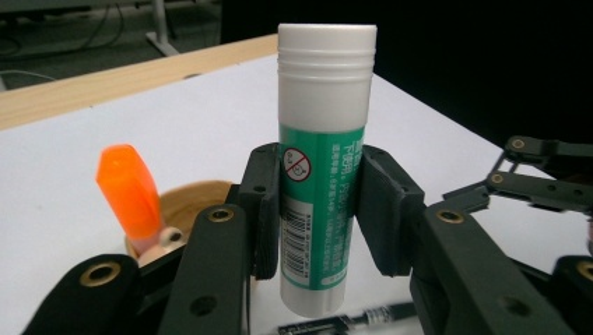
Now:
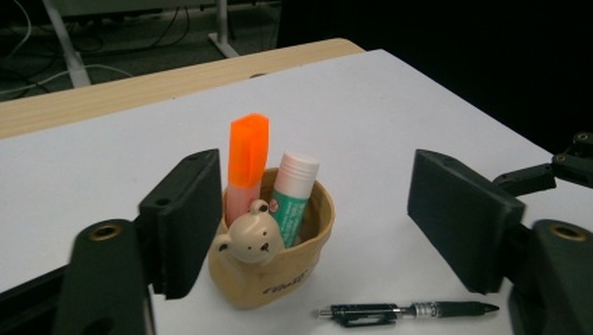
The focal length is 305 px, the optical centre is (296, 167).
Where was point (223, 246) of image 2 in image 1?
hidden
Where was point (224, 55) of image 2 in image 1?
[164, 55]
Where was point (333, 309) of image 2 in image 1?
[280, 331]
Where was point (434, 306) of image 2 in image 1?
[386, 311]
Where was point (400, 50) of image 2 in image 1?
hidden
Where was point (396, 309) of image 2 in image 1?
[347, 320]
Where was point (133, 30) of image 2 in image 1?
[57, 30]
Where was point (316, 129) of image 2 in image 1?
[257, 131]
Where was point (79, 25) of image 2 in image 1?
out of view
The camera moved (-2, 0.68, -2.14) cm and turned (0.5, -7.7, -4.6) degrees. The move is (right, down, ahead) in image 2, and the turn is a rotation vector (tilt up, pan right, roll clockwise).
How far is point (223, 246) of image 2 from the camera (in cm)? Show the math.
Same point in image 1: hidden, so can't triangulate
Estimated depth ≈ 15.6 cm
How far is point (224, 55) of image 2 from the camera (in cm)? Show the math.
Same point in image 1: (164, 55)
Lens distortion: small
Corrected for the turn = (164, 55) rotated by (-0.5, 7.7, 4.6) degrees = (219, 55)
Shift in x = 219 − 224 = -5 px, too small to triangulate
Estimated depth ≈ 166.3 cm
